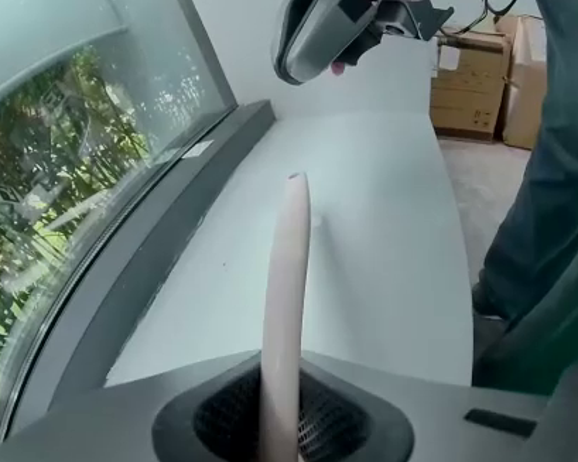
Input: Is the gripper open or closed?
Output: Unclear; only one finger-like piece shows
Input: Of the two, pixel (419, 255) and pixel (368, 325), which one is farther back?
Output: Pixel (419, 255).
Input: How far into the scene is the ledge at (361, 198), counting from the camera (cm)?
Output: Around 22.1 centimetres.
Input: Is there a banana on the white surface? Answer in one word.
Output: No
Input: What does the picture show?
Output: A pale, slender finger-like piece extends from a dark base over a white surface beside a window, with another gripper-like device, cardboard boxes and a person's leg in the background.
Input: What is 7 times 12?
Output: 7 times 12 is 84.
Input: Which is the closer of the two, pixel (430, 139) or pixel (180, 75)?
Output: Pixel (430, 139).
Input: What is the distance between the camera and pixel (389, 397) (cm)?
Output: Around 11.4 centimetres.
